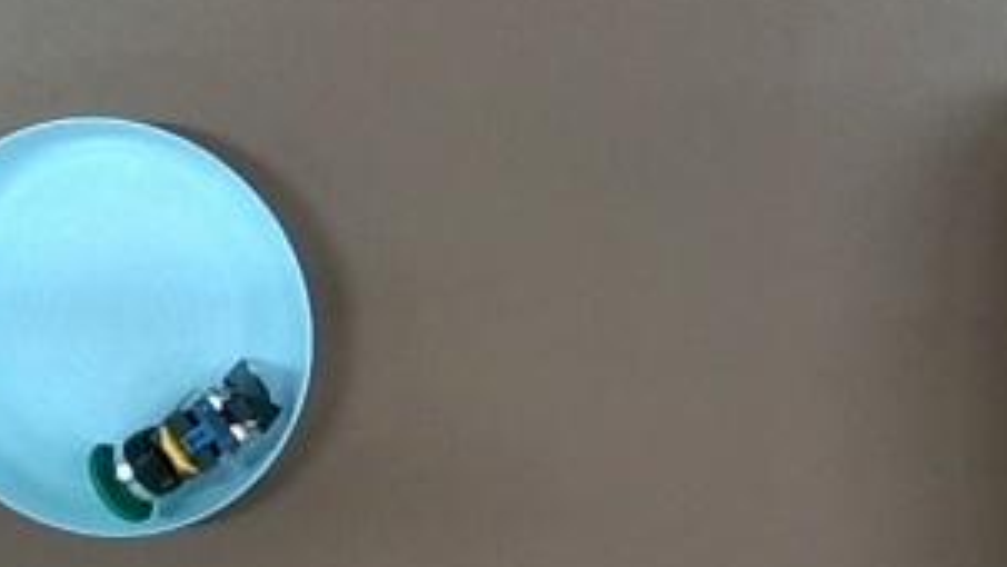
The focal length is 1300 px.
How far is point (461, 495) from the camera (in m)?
0.57
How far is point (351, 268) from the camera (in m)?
0.56
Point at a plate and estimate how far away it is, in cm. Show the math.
Location: (45, 291)
Edge pixels: (105, 118), (105, 535)
Size in the image = 535 - 118 = 417 px
Actual size ≈ 18.2 cm
Distance from the camera = focal length * actual size / size in the image = 1300 * 18.2 / 417 = 56.7 cm
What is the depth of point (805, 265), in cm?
54.5
